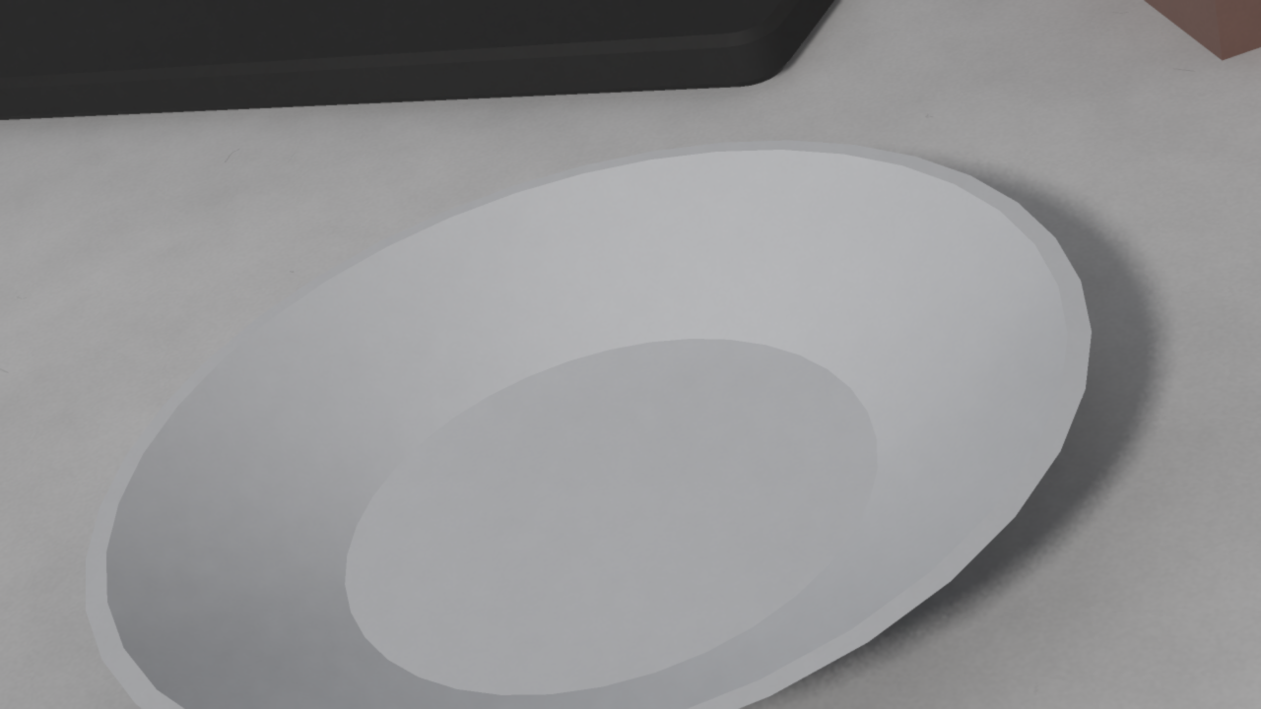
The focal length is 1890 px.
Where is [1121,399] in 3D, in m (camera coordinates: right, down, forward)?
(0.069, 0.006, 0.264)

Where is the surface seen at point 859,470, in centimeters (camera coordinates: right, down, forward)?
(3.2, 1.6, 26.0)

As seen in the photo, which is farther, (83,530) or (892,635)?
(83,530)

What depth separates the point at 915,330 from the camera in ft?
0.897

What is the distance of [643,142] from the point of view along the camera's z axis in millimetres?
373

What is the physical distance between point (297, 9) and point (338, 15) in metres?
0.017

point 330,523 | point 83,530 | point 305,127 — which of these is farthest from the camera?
point 305,127

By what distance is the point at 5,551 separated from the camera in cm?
31.2

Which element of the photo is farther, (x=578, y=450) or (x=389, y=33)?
(x=389, y=33)

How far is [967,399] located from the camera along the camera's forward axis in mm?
253

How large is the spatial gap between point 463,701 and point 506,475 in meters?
0.050

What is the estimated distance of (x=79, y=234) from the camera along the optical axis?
412 mm

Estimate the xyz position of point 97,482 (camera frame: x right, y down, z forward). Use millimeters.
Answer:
(-91, 22, 322)

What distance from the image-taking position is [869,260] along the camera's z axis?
0.287 meters

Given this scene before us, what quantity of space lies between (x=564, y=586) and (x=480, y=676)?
0.018 meters

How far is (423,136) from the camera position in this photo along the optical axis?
40.5cm

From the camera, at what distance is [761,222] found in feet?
0.995

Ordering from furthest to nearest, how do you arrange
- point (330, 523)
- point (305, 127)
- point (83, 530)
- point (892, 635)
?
point (305, 127) > point (83, 530) > point (330, 523) > point (892, 635)

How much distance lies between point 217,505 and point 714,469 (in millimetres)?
73

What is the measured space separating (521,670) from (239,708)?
0.120ft

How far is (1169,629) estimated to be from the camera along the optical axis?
8.86 inches

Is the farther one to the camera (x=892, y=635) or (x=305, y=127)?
(x=305, y=127)

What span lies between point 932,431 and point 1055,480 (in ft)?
0.058
